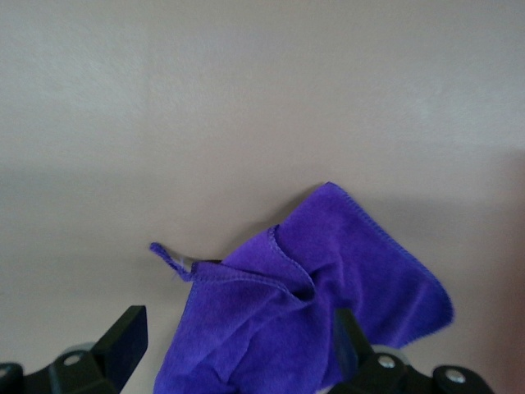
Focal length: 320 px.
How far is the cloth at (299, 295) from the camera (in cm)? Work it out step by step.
Actual size ≈ 20.5 cm
Edge pixels: (173, 339), (413, 256)
Size in the image = √((413 - 173)² + (339 - 256)²) = 254 px
Depth = focal length · actual size / size in the image = 320 · 20.5 / 254 = 25.8 cm
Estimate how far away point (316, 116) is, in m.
0.240
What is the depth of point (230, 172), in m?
0.247
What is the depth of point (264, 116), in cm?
24.0
